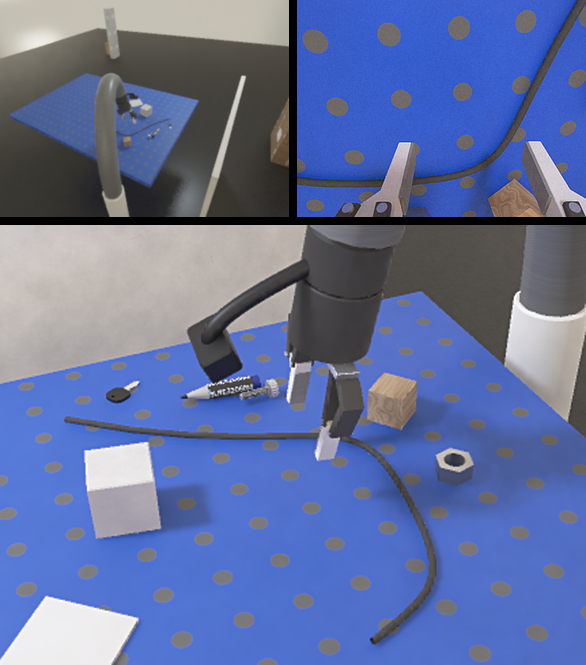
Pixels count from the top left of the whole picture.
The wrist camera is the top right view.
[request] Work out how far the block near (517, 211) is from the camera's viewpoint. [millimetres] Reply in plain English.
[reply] The camera is 199 mm from the block near (517, 211).
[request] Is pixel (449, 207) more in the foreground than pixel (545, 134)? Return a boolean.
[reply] false
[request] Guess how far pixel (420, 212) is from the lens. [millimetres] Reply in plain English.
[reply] Roughly 225 mm from the viewpoint.
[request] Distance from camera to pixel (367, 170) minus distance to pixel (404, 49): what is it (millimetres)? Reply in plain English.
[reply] Pixel (367, 170) is farther by 46 mm.
